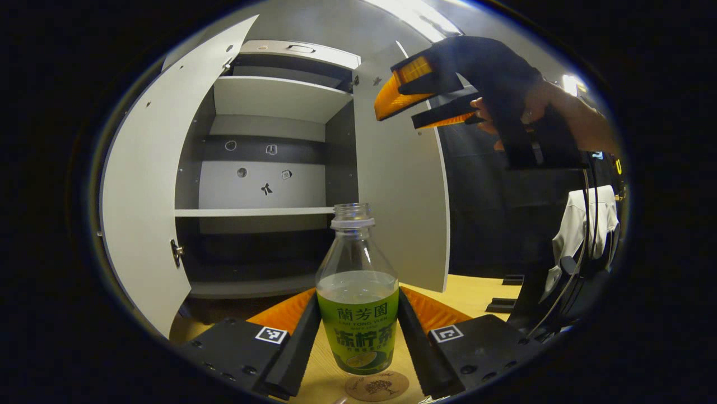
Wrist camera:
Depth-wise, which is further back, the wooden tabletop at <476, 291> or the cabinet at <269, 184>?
cabinet
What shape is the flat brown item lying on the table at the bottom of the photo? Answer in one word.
Round
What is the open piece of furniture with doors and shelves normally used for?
It is used for storing things.
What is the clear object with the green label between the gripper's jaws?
It is a plastic drink bottle.
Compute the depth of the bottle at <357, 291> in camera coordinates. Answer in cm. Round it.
10
